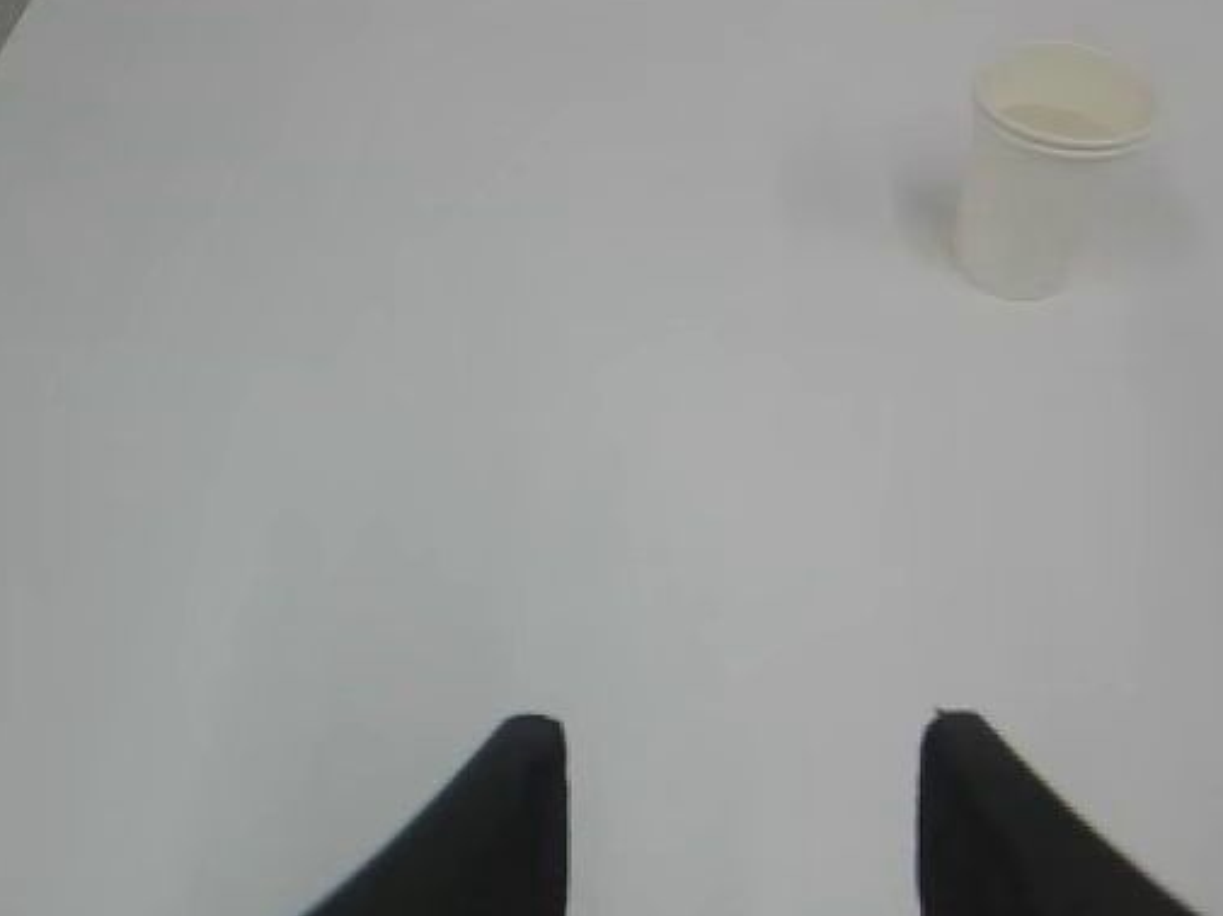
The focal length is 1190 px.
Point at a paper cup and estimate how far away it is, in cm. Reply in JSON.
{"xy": [1059, 110], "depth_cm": 51.0}
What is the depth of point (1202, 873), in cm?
35.4
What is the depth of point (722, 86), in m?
0.61
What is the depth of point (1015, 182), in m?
0.48
